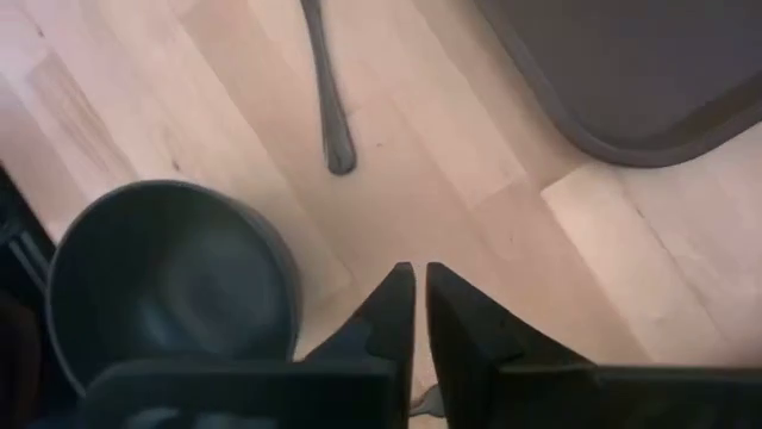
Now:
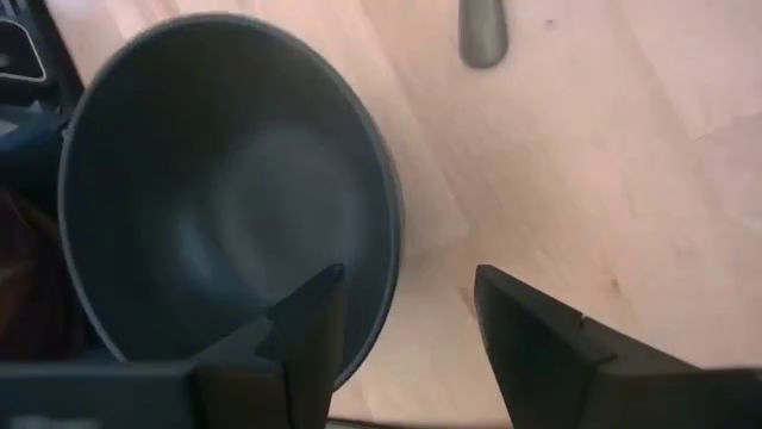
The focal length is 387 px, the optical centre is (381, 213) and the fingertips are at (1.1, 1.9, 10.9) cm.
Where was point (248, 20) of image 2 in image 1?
[181, 184]
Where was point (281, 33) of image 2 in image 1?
[203, 189]
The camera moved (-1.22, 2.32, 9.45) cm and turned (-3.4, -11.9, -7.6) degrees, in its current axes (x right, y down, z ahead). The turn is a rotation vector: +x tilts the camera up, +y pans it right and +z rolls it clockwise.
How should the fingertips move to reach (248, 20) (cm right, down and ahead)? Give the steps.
Same point in image 1: (181, 184)
Lens distortion: small
Without the rotation = (181, 184) rotated by (3.4, 11.9, 7.6) degrees = (279, 145)
Parallax in y = 145 - 20 = 125 px
Pixels from centre = 145 - 213 = -68 px
Depth = (focal length × move down - pixels from centre × move ahead) / parallax = (387 × 2.32 - (-68) × 9.45) / 125 = (897.84 - (-642.6)) / 125 = 1540.44 / 125 = 12.3 cm
Right of the camera = (x - centre x) × depth / focal length = (248 - 381) × 12.3 / 387 = -4.2 cm
Down from the camera = (y - centre y) × depth / focal length = (20 - 213) × 12.3 / 387 = -6.1 cm
From the fingertips = (right, down, depth) - fingertips = (-4.2, -6.1, 12.3) - (1.1, 1.9, 10.9) = (-5.3, -8.0, 1.4) cm
Between the fingers? no
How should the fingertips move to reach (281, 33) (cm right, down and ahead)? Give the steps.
Same point in image 1: (203, 189)
Lens distortion: small
Without the rotation = (203, 189) rotated by (3.4, 11.9, 7.6) degrees = (298, 151)
Parallax in y = 151 - 33 = 118 px
Pixels from centre = 151 - 213 = -62 px
Depth = (focal length × move down - pixels from centre × move ahead) / parallax = (387 × 2.32 - (-62) × 9.45) / 118 = (897.84 - (-585.9)) / 118 = 1483.74 / 118 = 12.6 cm
Right of the camera = (x - centre x) × depth / focal length = (281 - 381) × 12.6 / 387 = -3.3 cm
Down from the camera = (y - centre y) × depth / focal length = (33 - 213) × 12.6 / 387 = -5.9 cm
From the fingertips = (right, down, depth) - fingertips = (-3.3, -5.9, 12.6) - (1.1, 1.9, 10.9) = (-4.4, -7.8, 1.7) cm
Between the fingers? no
